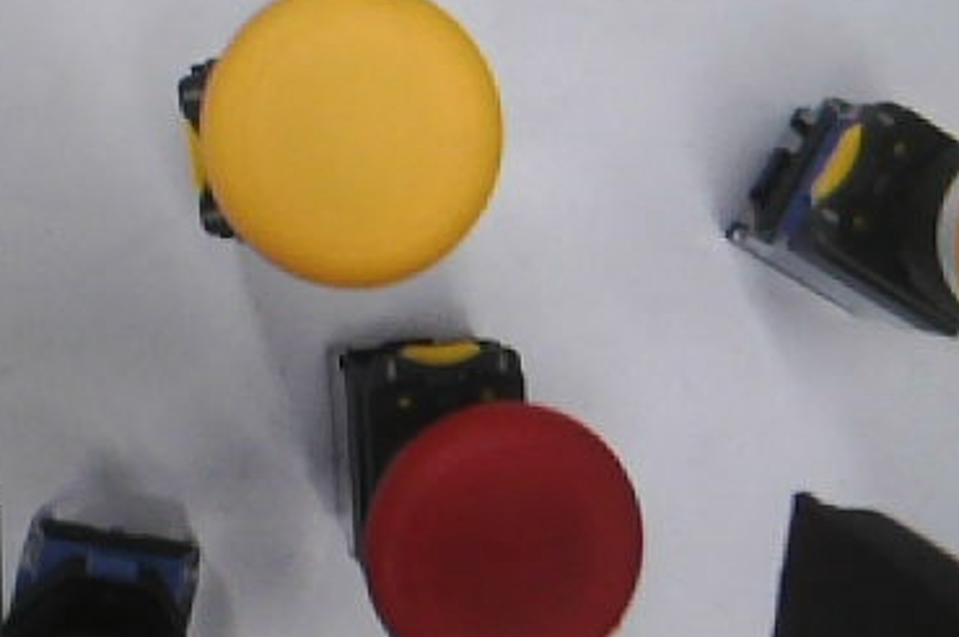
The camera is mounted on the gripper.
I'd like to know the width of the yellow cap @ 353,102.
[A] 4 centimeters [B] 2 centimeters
[A] 4 centimeters

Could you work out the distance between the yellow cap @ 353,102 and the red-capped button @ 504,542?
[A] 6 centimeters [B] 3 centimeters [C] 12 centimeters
[A] 6 centimeters

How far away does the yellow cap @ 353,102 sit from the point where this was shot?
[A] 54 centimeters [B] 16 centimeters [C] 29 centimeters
[B] 16 centimeters

